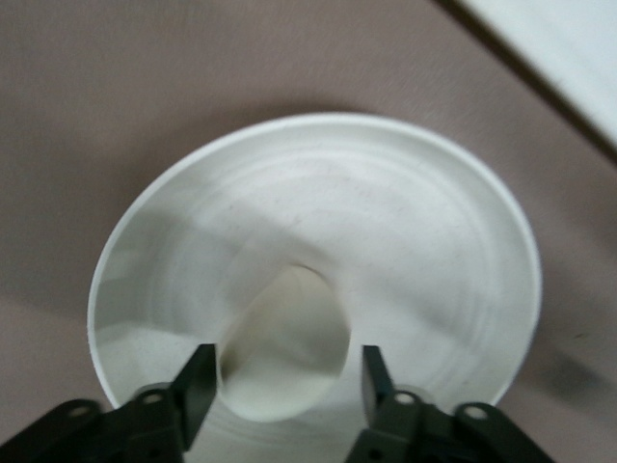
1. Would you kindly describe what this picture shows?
A black two-fingered gripper is positioned around a pale, egg-shaped object resting on a round white dish, which sits on a brownish surface.
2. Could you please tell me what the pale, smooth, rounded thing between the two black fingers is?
It looks like an egg, or something egg-shaped, with a smooth off-white surface.
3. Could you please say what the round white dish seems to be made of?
Possibly ceramic or plastic.
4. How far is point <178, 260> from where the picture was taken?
about 16.0 cm
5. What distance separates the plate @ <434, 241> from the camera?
about 16.8 cm
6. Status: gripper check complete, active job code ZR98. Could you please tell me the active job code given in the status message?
ZR98
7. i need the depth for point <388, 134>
about 14.3 cm
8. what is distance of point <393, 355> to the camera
about 19.3 cm
